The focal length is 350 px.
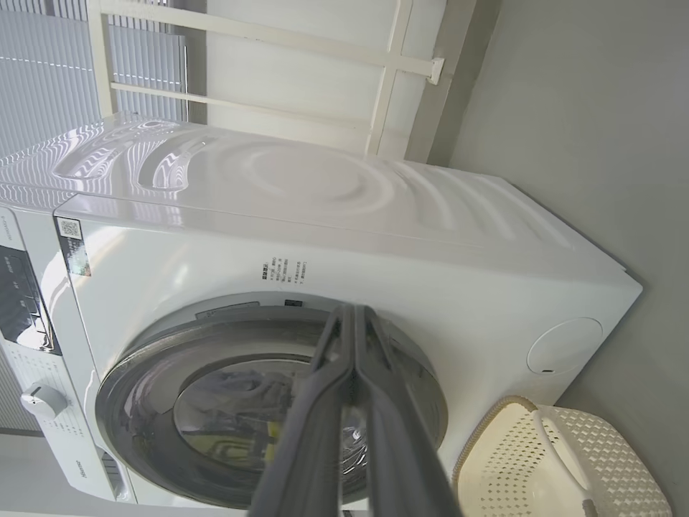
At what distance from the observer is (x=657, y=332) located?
41.4 cm

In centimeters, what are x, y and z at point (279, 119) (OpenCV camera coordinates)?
(-19.3, -41.4, 104.1)

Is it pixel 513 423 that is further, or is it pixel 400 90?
pixel 400 90

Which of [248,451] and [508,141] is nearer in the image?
[248,451]

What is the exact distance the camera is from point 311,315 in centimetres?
36.8

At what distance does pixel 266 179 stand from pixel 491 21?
2.402ft

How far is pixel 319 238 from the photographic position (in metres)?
0.38

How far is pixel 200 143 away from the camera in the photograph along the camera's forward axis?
56.4 cm

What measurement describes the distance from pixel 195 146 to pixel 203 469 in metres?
0.51

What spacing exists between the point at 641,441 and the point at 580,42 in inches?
24.09

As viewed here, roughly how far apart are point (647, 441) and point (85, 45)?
4.637ft

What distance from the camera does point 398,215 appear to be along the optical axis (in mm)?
466

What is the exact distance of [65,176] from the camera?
1.275 feet

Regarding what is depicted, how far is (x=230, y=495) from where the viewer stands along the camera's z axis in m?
0.57

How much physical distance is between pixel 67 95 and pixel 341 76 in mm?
779

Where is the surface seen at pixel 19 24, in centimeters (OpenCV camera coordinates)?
(-85.7, -61.7, 86.3)

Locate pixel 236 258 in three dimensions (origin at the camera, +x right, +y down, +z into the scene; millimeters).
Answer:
(-110, -1, 357)

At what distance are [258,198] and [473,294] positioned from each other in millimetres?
279

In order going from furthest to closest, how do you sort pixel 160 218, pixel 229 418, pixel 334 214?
pixel 229 418, pixel 334 214, pixel 160 218

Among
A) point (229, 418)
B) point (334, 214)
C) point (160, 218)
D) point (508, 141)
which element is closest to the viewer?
point (160, 218)

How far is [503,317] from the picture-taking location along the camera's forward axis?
425 millimetres

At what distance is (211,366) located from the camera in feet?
1.37

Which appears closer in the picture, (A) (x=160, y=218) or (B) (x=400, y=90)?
(A) (x=160, y=218)
